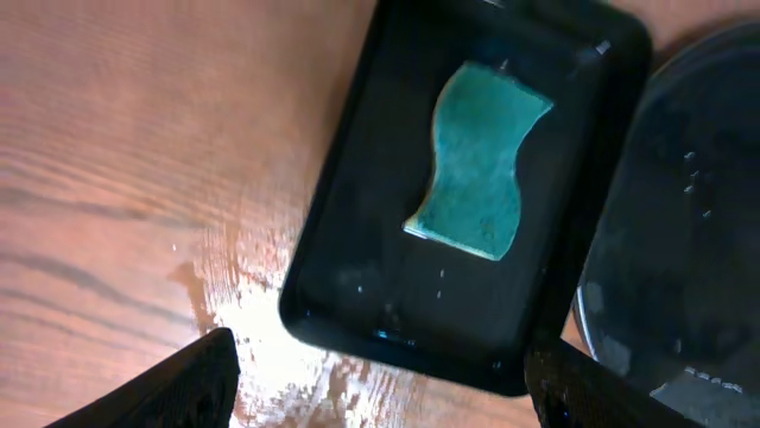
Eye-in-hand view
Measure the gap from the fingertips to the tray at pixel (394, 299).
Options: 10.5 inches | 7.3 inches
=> 7.3 inches
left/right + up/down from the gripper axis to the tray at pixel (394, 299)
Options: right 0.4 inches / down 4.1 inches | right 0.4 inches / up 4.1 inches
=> right 0.4 inches / down 4.1 inches
